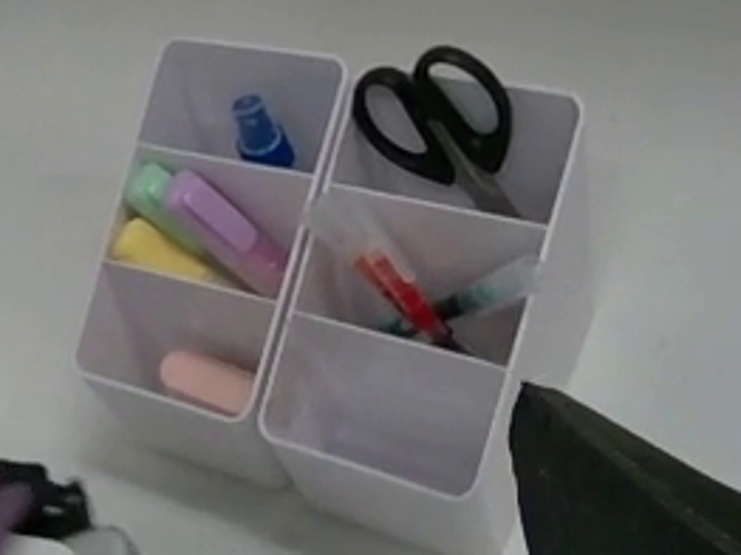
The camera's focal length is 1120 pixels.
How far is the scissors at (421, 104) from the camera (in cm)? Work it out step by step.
Actual size ≈ 6.5 cm
Edges: (362, 75), (508, 148)
Apparent size = √((508 − 362)² + (148 − 75)²) = 163 px
Distance from the camera = focal length × actual size / apparent size = 1120 × 6.5 / 163 = 44.7 cm
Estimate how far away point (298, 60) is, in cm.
48.0
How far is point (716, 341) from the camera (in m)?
0.488
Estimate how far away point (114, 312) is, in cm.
51.8
